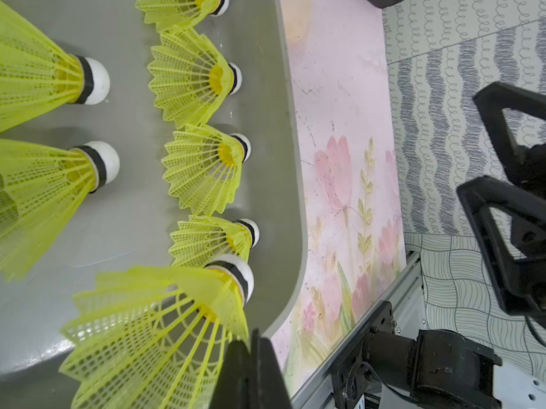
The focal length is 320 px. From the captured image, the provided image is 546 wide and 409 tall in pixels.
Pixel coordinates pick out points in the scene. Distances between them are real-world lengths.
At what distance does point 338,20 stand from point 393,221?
0.35m

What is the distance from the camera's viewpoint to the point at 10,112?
0.431 ft

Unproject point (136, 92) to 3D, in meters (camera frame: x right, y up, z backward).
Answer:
(-0.098, 0.075, -0.216)

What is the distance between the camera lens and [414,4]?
0.65m

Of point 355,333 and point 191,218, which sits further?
point 355,333

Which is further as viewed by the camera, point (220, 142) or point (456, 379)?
point (456, 379)

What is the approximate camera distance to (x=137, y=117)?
0.715 ft

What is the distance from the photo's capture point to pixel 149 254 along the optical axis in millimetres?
228

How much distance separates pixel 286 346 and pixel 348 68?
0.38m

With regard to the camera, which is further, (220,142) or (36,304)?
(220,142)

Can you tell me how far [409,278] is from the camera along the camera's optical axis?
2.257 feet

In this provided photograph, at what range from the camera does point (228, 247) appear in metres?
0.27

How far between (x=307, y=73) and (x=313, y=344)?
313mm

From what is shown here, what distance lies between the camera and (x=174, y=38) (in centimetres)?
21.7

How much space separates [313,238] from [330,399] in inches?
7.60

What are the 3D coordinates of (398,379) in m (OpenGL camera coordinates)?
(0.155, -0.205, -0.438)

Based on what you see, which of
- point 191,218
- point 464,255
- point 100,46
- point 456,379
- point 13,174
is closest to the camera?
point 13,174

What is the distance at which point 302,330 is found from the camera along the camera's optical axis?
1.273ft

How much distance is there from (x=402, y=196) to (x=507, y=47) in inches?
12.38

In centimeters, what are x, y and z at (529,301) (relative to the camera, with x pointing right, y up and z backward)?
(13.3, -4.6, -18.4)

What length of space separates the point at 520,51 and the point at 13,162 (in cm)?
72.7

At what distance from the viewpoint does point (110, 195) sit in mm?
206

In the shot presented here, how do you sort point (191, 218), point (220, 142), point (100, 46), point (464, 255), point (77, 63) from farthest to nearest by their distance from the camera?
point (464, 255), point (220, 142), point (191, 218), point (100, 46), point (77, 63)
